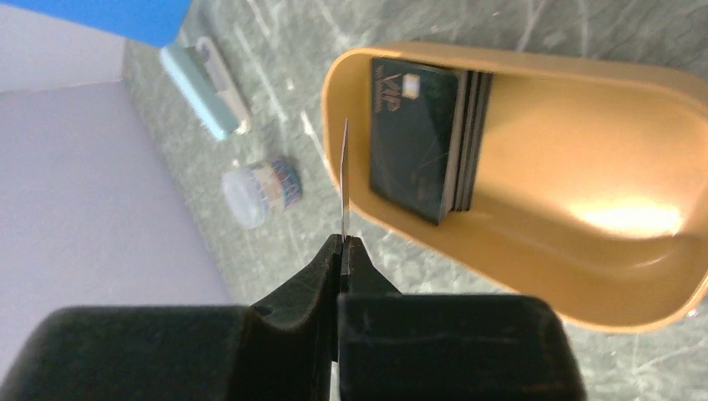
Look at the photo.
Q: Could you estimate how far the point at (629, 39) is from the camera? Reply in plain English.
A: From the viewpoint of this photo, the point at (629, 39) is 5.5 inches away.
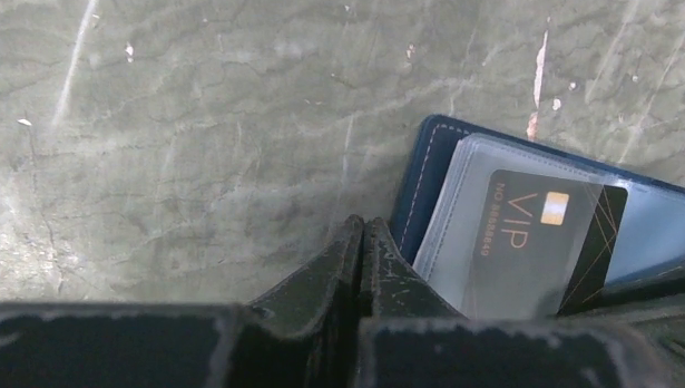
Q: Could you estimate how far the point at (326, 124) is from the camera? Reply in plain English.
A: From the viewpoint of this photo, the point at (326, 124) is 5.6 inches away.
